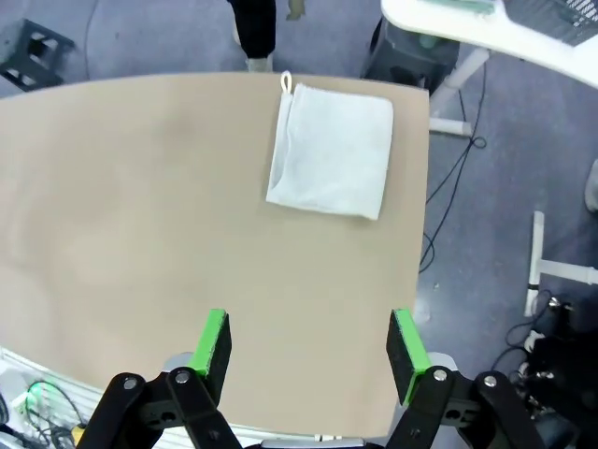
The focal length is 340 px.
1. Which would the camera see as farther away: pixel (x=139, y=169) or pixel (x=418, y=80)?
I think pixel (x=418, y=80).
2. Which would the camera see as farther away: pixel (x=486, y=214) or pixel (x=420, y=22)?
I think pixel (x=486, y=214).
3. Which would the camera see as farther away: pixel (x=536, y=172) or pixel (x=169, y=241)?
I think pixel (x=536, y=172).
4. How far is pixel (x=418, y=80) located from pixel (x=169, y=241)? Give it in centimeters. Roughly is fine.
They're about 105 cm apart.
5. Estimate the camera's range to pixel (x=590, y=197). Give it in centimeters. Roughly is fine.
Approximately 127 cm.
